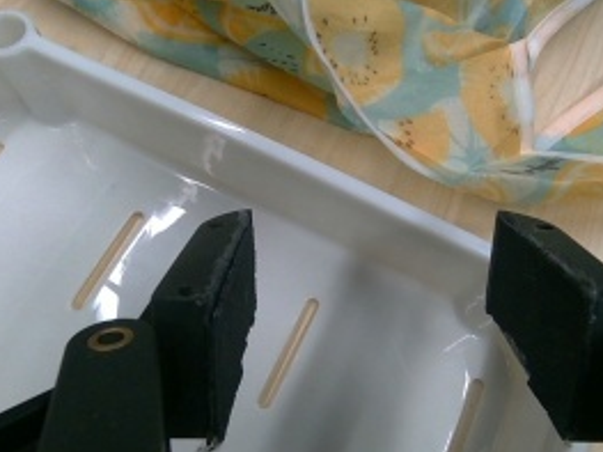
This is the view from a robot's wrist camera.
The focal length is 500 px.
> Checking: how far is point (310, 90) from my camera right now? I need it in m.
Around 0.177 m.
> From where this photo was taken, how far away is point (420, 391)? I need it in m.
Around 0.148 m.
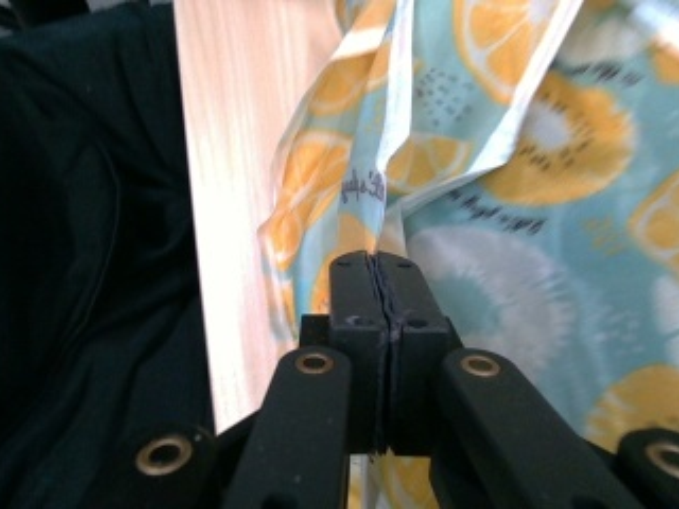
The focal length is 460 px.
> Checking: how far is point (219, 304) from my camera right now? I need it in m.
Around 0.184 m.
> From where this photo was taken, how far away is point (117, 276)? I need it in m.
Around 0.254 m.
